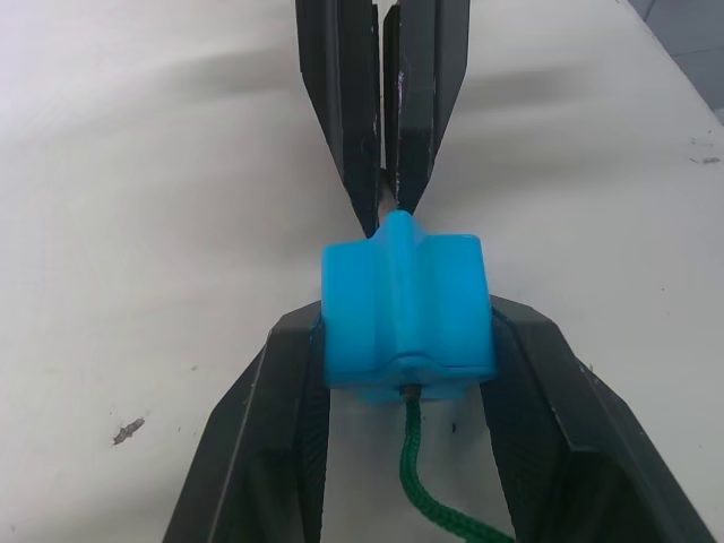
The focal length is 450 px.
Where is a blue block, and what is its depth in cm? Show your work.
Pixel: (403, 315)
Endpoints: (404, 210), (410, 383)
Apparent span = sqrt((410 - 404)^2 + (383 - 210)^2) = 173 px
Real span: about 3.1 cm
Distance from the camera = focal length * real span / apparent span = 450 * 3.1 / 173 = 8.1 cm
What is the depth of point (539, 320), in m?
0.075
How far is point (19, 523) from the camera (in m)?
0.091
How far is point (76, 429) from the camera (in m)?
0.099
